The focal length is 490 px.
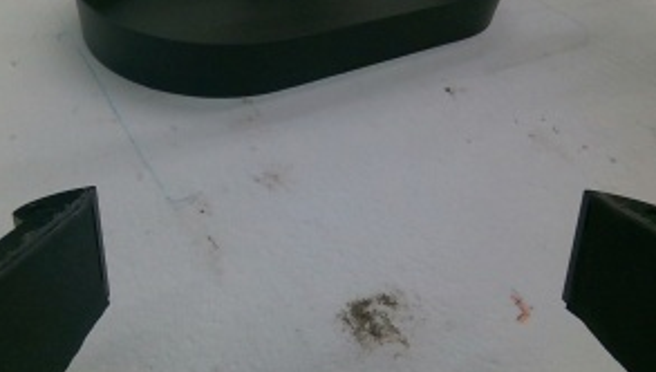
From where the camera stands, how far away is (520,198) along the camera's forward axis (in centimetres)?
22.2

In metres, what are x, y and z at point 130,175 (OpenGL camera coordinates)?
(-0.079, 0.004, -0.188)

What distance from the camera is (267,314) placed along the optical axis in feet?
0.518

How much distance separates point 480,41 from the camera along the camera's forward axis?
12.94 inches

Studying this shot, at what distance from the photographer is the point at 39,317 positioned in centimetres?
6.4

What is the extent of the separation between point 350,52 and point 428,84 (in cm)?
4.9

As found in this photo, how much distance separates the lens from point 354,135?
0.761ft

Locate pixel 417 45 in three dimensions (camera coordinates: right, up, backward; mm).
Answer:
(53, 85, -298)

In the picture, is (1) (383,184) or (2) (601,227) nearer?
(2) (601,227)

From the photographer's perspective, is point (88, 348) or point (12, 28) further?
point (12, 28)

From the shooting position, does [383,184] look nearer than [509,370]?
No

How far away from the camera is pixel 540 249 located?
20.1cm

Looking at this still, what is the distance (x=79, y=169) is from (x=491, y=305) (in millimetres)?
165

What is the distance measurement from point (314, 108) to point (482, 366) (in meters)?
0.138

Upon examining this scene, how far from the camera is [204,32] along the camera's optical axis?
275mm

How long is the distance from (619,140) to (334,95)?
0.152 metres

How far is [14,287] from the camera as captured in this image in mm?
59

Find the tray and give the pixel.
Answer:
[283,36]
